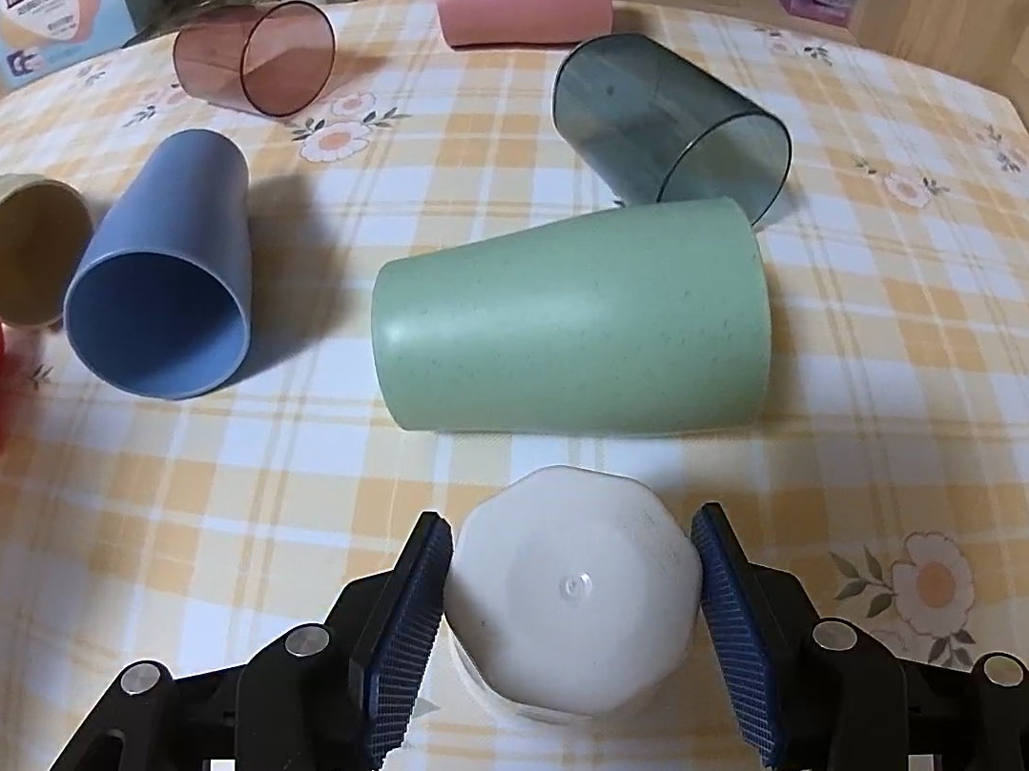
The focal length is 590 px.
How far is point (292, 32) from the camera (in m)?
0.26
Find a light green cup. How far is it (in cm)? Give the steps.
Pixel: (616, 322)
Edges: (373, 346), (768, 309)
Span in the image = sqrt((768 - 373)^2 + (346 - 309)^2) = 397 px
Real span: about 10.4 cm
Depth = focal length * real span / span in the image = 590 * 10.4 / 397 = 15.5 cm
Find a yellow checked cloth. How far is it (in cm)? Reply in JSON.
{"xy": [966, 459], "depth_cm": 19.6}
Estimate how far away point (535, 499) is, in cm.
11.1
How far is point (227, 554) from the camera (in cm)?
16.5
